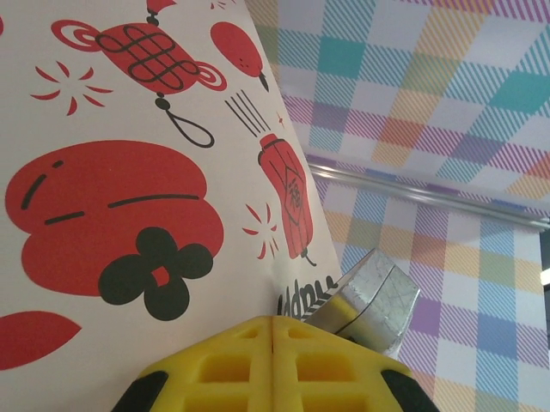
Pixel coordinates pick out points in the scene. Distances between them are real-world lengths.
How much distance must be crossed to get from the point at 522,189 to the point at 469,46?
462 mm

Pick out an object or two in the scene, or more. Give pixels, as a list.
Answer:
- paper bag (155, 172)

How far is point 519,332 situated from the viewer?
807 mm

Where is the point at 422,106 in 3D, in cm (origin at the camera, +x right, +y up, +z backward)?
(32.9, 21.7, -72.5)

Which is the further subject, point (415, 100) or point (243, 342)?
point (415, 100)

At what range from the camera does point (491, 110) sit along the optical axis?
26.72 inches

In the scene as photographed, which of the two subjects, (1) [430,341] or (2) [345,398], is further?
(1) [430,341]

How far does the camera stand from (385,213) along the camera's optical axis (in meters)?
0.968

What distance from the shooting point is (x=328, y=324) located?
9.6 cm

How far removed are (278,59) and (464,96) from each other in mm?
389

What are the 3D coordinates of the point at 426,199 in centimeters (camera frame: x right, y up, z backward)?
(45.1, 2.2, -96.8)

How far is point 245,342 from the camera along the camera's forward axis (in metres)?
0.074

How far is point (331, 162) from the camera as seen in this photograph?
1001mm

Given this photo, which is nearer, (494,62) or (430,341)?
(494,62)

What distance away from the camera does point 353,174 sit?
0.997m

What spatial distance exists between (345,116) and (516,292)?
0.628 m

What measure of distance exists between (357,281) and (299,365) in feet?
0.129

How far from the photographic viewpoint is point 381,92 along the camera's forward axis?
2.380 feet
